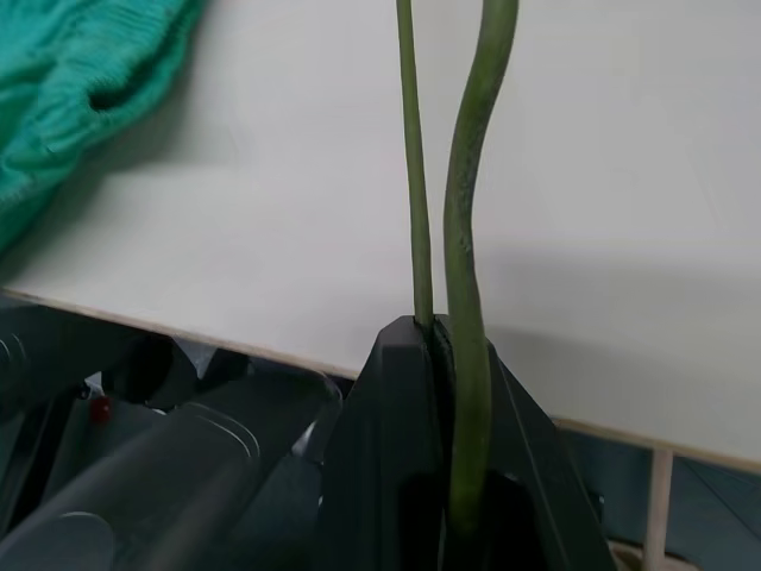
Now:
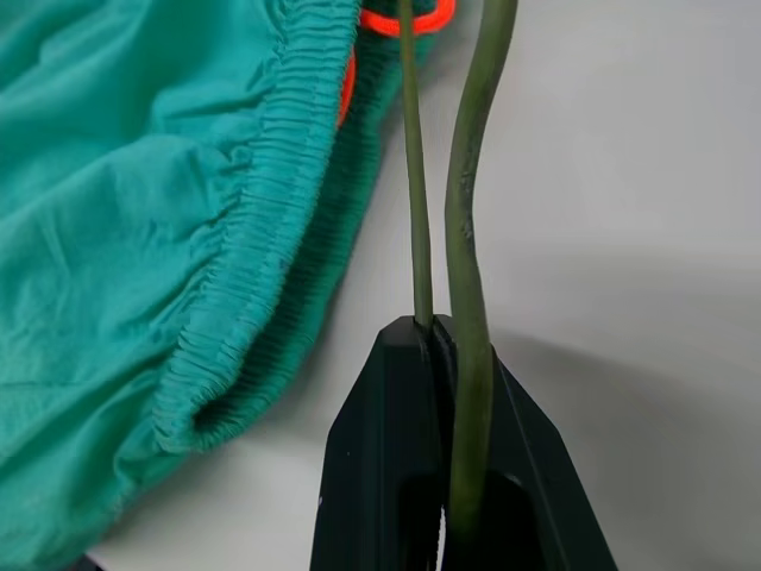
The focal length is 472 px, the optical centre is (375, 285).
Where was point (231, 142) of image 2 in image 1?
out of view
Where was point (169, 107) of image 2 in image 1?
out of view
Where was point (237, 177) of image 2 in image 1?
out of view
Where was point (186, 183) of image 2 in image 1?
out of view
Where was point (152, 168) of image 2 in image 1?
out of view
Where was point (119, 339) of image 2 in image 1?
out of view
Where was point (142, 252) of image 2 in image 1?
out of view
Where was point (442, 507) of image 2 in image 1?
on the gripper
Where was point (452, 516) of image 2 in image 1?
on the gripper
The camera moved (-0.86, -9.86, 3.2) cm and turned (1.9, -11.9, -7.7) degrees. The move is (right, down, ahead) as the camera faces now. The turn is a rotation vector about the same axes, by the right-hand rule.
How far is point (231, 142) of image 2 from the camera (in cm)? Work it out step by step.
Match in image 1: out of view, so can't triangulate
Depth by eye ~ 12.5 cm
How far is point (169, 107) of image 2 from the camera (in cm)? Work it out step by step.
Match in image 1: out of view, so can't triangulate
Depth by eye ~ 13.6 cm
